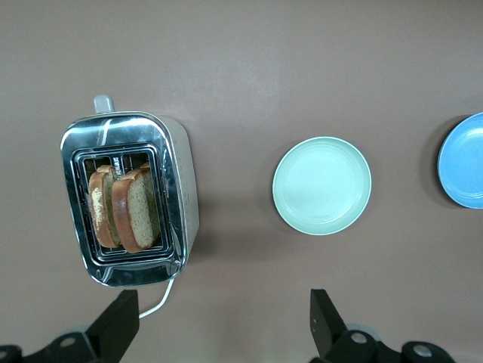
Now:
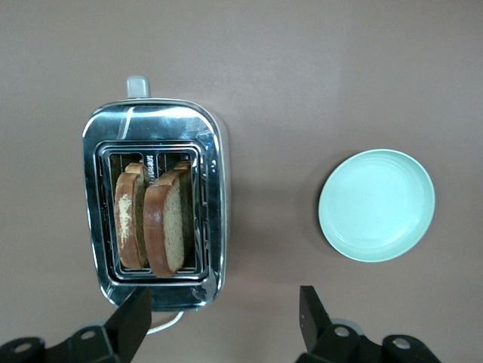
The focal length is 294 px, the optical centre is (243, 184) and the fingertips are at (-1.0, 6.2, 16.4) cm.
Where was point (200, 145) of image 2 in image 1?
[155, 146]
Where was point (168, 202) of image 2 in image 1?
[132, 192]
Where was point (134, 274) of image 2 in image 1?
[113, 256]
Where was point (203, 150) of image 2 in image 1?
[157, 149]
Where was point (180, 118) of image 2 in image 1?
[136, 126]
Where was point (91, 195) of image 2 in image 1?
[72, 193]
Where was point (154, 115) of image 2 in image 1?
[115, 125]
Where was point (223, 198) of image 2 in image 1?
[179, 186]
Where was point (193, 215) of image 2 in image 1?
[156, 203]
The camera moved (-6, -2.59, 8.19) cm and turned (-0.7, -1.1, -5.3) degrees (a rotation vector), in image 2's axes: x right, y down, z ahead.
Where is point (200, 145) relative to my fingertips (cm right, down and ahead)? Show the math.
In image 1: (155, 146)
Lens distortion: small
Without the rotation = (155, 146) rotated by (0.7, 1.1, 5.3) degrees = (165, 135)
Disparity in x = 165 - 200 = -35 px
Pixels from centre = 165 - 243 = -78 px
Depth = (focal length · move right - pixels from centre · move ahead) / disparity = (294 · (-6) - (-78) · 8.19) / (-35) = (-1764 - (-638.82)) / (-35) = -1125.18 / (-35) = 32.1 cm
Right of the camera = (x - centre x) · depth / focal length = (200 - 243) · 32.1 / 294 = -4.7 cm
Down from the camera = (y - centre y) · depth / focal length = (145 - 184) · 32.1 / 294 = -4.3 cm
Offset = (right, down, depth) - fingertips = (-4.7, -4.3, 32.1) - (-1.0, 6.2, 16.4) = (-3.7, -10.5, 15.7) cm
Would closing now pinch that exact spot? no
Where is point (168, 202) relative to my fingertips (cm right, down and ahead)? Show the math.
In image 1: (132, 192)
Lens distortion: small
Without the rotation = (132, 192) rotated by (0.7, 1.1, 5.3) degrees = (138, 178)
Disparity in x = 138 - 168 = -30 px
Pixels from centre = 138 - 243 = -105 px
Depth = (focal length · move right - pixels from centre · move ahead) / disparity = (294 · (-6) - (-105) · 8.19) / (-30) = (-1764 - (-859.95)) / (-30) = -904.05 / (-30) = 30.1 cm
Right of the camera ≈ -7.8 cm
Down from the camera ≈ 1.8 cm
Offset = (right, down, depth) - fingertips = (-7.8, 1.8, 30.1) - (-1.0, 6.2, 16.4) = (-6.8, -4.4, 13.7) cm
Would closing now pinch that exact spot? no
